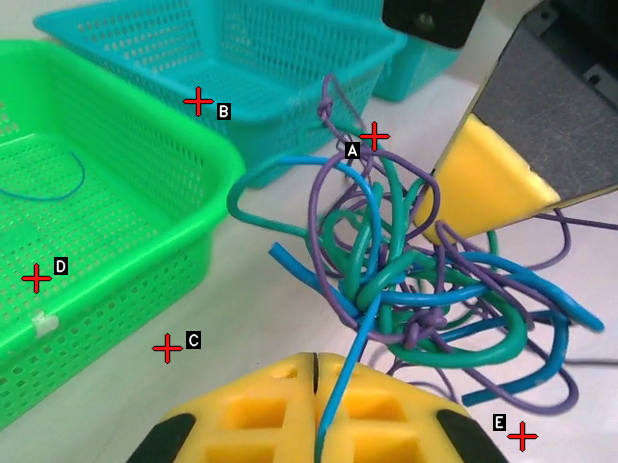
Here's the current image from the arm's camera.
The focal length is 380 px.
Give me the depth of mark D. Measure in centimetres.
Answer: It's roughly 28.9 cm from the lens.
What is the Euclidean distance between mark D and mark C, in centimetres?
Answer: It's about 12.5 cm.
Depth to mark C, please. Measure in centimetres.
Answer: About 25.8 cm from the camera.
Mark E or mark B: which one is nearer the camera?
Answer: Mark E is closer.
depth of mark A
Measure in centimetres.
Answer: I'd estimate 46.1 cm.
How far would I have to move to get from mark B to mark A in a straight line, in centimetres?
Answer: About 23.6 cm apart.
